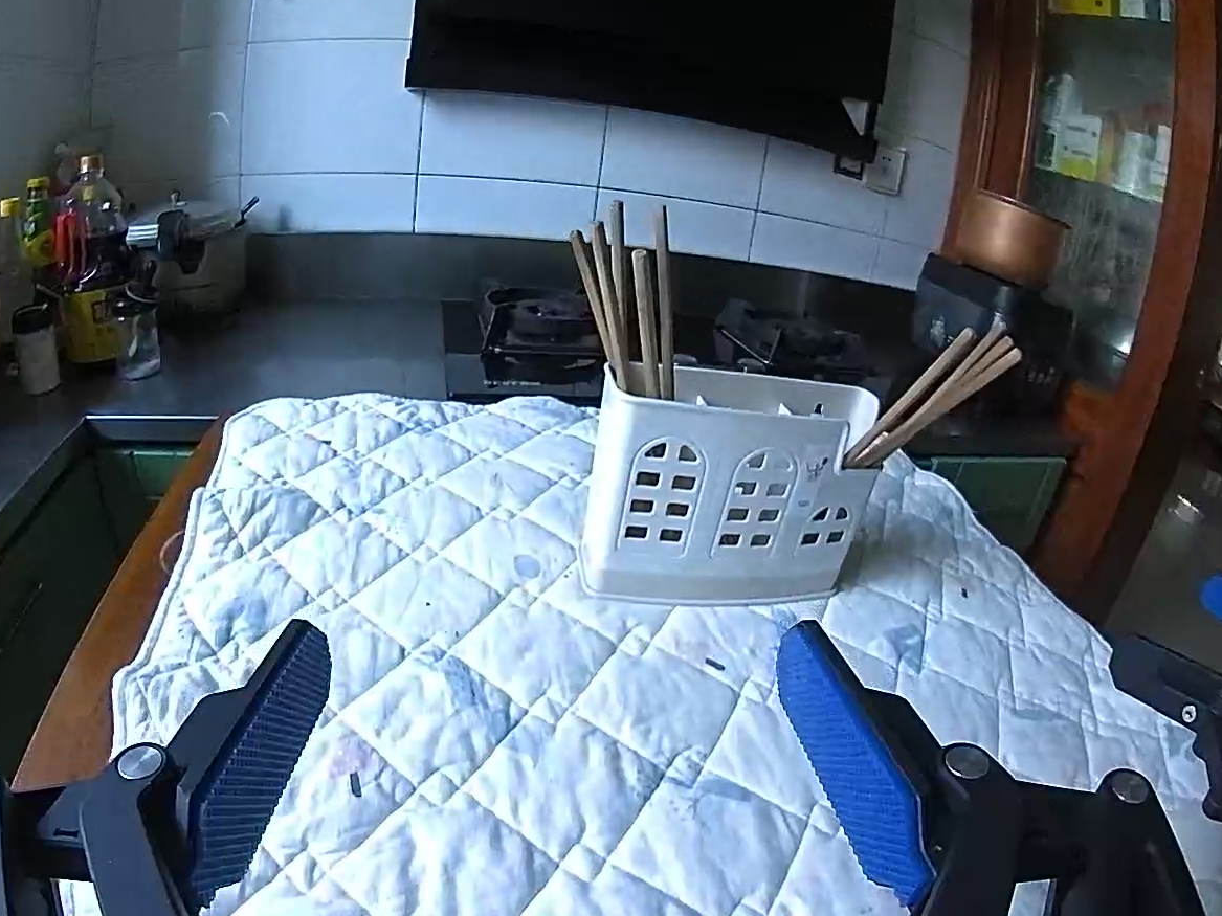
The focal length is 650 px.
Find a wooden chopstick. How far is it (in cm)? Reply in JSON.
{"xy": [914, 394], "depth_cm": 35.1}
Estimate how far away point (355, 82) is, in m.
0.953
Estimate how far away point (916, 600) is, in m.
0.442
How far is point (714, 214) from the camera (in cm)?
117.7
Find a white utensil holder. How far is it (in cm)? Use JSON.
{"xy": [723, 492], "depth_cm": 38.7}
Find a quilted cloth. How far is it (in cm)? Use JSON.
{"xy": [554, 875], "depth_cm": 24.1}
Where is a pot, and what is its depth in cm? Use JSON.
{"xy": [1002, 238], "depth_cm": 87.9}
